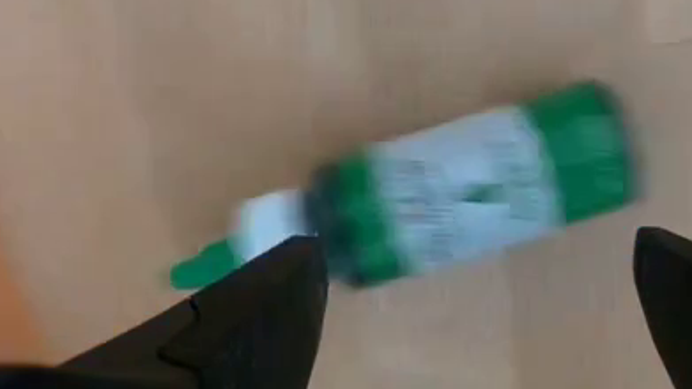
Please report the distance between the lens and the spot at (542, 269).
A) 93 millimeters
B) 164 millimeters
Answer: B)
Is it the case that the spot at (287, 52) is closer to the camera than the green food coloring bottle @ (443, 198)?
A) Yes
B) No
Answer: B)
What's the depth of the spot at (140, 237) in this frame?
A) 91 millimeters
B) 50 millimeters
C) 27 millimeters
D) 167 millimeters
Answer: D)
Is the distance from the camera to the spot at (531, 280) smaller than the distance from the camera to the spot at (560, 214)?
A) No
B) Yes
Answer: A)
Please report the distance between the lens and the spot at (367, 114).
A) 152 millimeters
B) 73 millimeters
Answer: A)
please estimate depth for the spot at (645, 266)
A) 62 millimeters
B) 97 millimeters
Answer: B)
